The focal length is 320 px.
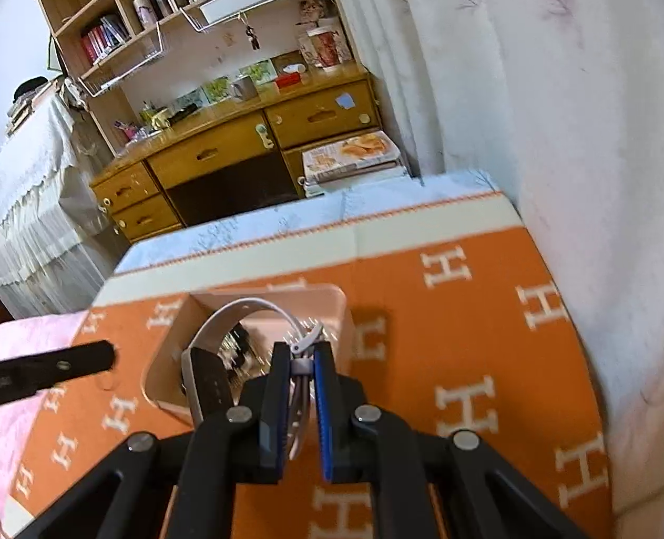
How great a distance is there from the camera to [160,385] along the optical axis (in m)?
0.261

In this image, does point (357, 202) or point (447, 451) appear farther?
point (357, 202)

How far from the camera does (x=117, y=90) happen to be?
1.196 meters

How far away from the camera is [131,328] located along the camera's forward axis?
1.263 ft

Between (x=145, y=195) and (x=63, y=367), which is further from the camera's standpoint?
(x=145, y=195)

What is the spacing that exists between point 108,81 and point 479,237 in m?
1.692

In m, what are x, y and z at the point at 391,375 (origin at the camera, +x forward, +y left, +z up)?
(0.249, -0.049, -0.086)

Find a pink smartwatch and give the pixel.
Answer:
[207, 373]

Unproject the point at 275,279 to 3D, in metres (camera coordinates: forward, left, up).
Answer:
(0.374, 0.067, -0.012)

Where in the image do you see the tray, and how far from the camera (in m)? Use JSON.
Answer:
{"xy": [341, 315], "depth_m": 0.250}

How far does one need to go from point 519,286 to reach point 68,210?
5.132 ft

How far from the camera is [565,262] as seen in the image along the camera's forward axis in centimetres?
23.6

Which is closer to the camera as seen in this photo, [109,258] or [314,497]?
[314,497]

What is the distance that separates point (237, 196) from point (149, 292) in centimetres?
108.5

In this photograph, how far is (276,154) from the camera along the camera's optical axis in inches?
45.35

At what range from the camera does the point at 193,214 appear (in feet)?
4.133

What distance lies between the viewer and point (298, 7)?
1048 mm

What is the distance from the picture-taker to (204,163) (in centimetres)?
103.9

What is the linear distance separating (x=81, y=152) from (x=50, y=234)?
0.428 m
